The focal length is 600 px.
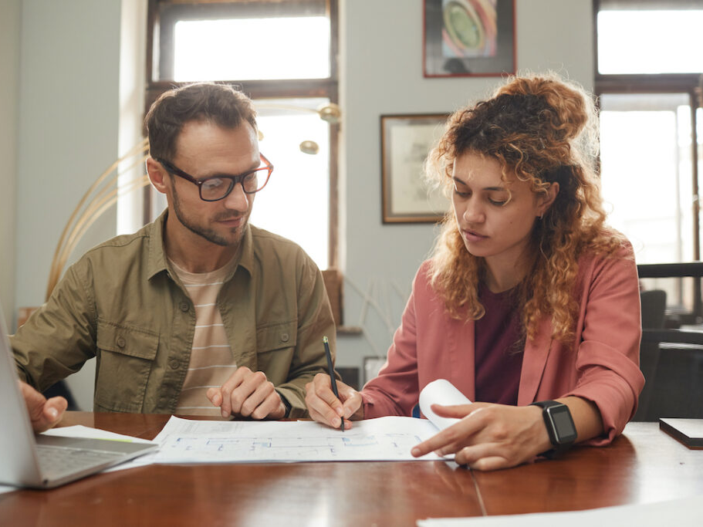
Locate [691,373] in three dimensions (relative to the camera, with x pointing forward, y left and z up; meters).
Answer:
(1.30, -0.73, -0.23)

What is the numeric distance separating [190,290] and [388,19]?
7.57 ft

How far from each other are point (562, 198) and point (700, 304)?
2.28 ft

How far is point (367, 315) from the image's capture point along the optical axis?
316cm

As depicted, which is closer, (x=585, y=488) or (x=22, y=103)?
(x=585, y=488)

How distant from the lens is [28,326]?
4.22 ft

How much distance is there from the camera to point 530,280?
1.27 meters

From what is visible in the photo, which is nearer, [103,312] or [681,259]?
[103,312]

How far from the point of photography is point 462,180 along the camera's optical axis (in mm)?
1226

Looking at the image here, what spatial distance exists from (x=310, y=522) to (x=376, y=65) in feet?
9.59

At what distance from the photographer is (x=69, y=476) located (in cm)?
66

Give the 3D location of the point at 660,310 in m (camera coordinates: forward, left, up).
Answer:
(1.48, -0.75, -0.11)

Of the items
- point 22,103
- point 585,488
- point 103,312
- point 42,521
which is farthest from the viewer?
point 22,103

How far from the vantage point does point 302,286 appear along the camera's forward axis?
58.4 inches

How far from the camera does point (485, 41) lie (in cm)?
319

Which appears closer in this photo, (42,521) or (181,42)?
(42,521)

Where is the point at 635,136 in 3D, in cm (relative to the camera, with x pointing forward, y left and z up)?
(340, -159, 71)

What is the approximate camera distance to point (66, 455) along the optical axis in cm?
74

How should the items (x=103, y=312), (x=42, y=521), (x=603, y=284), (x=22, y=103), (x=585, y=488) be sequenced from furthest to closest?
(x=22, y=103) > (x=103, y=312) > (x=603, y=284) > (x=585, y=488) > (x=42, y=521)

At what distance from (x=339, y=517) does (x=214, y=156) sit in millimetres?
947

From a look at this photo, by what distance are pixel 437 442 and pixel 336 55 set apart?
3052 mm

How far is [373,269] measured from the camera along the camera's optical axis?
10.4 ft

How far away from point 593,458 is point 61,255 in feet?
9.80
